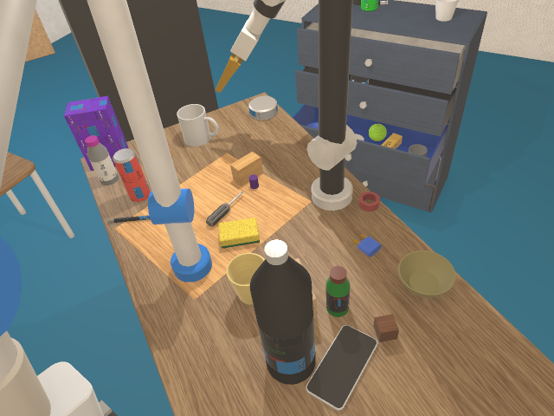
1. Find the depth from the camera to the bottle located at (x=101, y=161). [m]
1.140
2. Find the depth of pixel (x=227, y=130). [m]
1.322
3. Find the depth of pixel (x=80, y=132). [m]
1.154
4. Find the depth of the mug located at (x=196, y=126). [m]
1.235
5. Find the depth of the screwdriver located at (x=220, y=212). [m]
1.055
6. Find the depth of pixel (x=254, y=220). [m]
1.020
